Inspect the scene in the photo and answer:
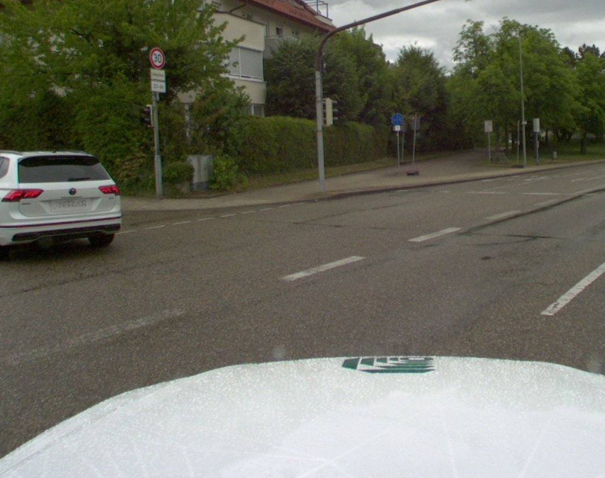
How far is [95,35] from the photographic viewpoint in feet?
66.5

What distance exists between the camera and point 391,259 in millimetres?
7646

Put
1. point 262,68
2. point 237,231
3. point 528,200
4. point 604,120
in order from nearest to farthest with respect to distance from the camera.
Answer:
point 237,231
point 528,200
point 262,68
point 604,120

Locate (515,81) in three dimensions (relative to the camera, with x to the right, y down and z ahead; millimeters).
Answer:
(15586, -11201, 37692)

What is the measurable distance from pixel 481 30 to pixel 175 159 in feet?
84.6

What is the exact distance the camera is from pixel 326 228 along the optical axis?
10982 mm

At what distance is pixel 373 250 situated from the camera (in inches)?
325

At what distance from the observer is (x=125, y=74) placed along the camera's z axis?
17519 millimetres

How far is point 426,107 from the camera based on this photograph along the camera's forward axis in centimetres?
4254

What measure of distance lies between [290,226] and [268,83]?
18998mm

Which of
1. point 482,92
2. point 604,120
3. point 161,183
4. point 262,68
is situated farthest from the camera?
point 604,120

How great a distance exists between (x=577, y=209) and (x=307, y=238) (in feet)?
21.2

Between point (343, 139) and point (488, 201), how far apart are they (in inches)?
632

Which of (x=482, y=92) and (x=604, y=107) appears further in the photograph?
(x=604, y=107)

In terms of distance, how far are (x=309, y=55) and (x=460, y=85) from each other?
14.3 m

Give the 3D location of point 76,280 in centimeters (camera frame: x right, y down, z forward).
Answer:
(-282, 47, 781)

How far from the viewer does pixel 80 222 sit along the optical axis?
8.80 meters

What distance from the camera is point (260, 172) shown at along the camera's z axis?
72.4 feet

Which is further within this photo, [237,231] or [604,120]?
[604,120]

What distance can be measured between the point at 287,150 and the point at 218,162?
585 centimetres

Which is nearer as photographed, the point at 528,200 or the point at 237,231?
the point at 237,231

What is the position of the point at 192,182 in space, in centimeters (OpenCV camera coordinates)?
(-325, -178, 1769)

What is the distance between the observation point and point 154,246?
988 cm
